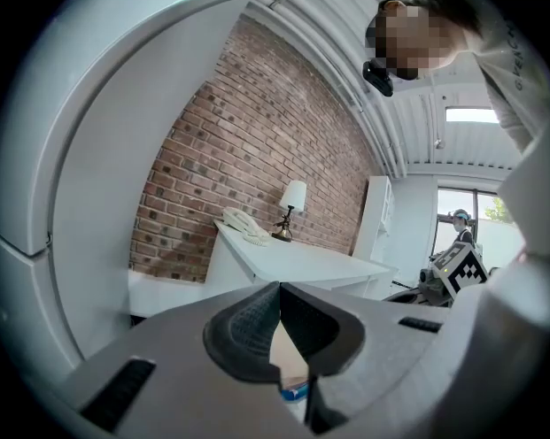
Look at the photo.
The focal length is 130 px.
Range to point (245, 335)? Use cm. 6.4 centimeters
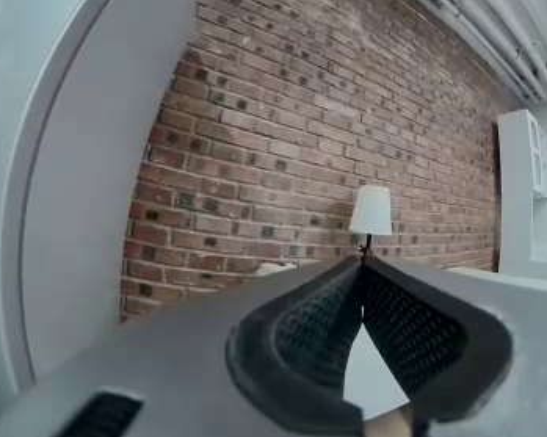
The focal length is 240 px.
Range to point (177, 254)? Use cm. 77.7 centimeters
